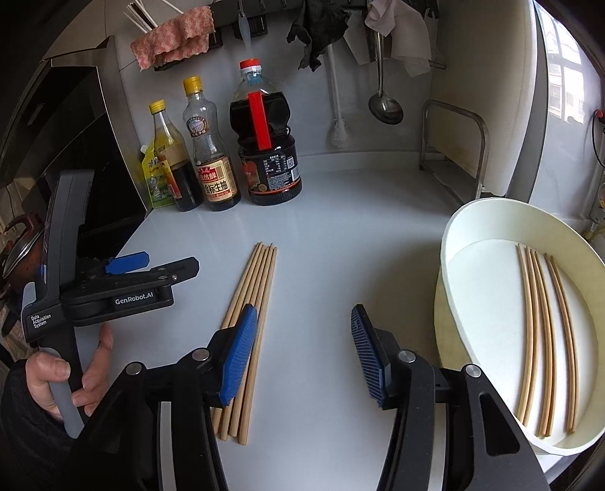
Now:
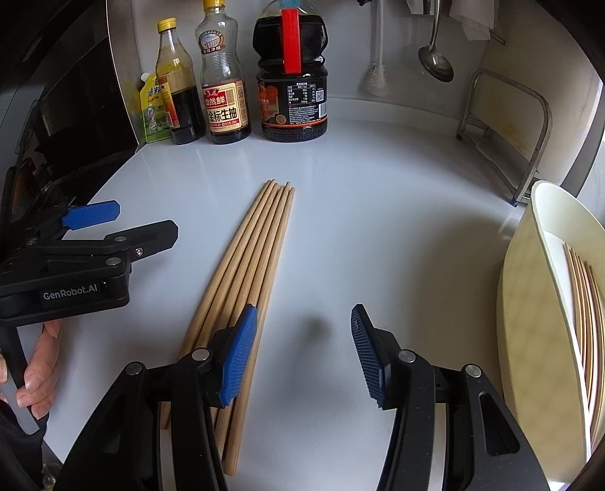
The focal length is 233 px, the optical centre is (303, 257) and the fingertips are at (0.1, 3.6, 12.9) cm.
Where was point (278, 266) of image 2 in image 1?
[268, 305]
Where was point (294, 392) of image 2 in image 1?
[294, 399]
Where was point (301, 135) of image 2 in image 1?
[281, 197]
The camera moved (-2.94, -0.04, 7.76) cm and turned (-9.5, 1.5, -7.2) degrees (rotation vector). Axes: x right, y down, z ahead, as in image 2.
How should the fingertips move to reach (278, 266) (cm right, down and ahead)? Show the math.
Same point in image 1: (268, 305)
Lens distortion: small
With the camera's turn undone = (268, 305) rotated by (9.5, -1.5, 7.2) degrees = (259, 261)
Parallax in x = 259 - 278 = -19 px
Pixels from centre = 259 - 303 = -44 px
Depth = (focal length · move right - pixels from centre · move ahead) / parallax = (233 · (-2.94) - (-44) · 7.76) / (-19) = (-685.02 - (-341.44)) / (-19) = -343.58 / (-19) = 18.1 cm
Right of the camera = (x - centre x) · depth / focal length = (278 - 303) · 18.1 / 233 = -1.9 cm
Down from the camera = (y - centre y) · depth / focal length = (266 - 257) · 18.1 / 233 = 0.7 cm
From the fingertips = (right, down, depth) - fingertips = (-1.9, 0.7, 18.1) - (0.1, 3.6, 12.9) = (-2.0, -2.9, 5.2) cm
Between the fingers? no
